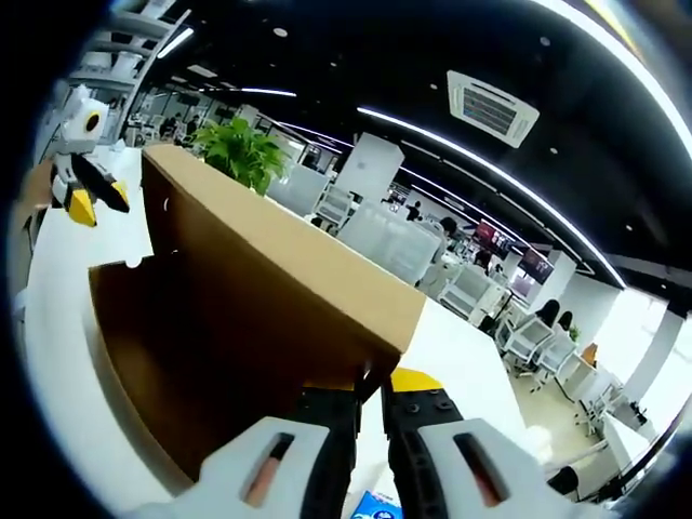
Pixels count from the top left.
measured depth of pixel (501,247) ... 2.83 m
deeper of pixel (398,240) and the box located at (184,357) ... pixel (398,240)
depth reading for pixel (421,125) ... 3.18 m
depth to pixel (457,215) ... 4.63 m
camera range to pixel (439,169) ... 4.64 m
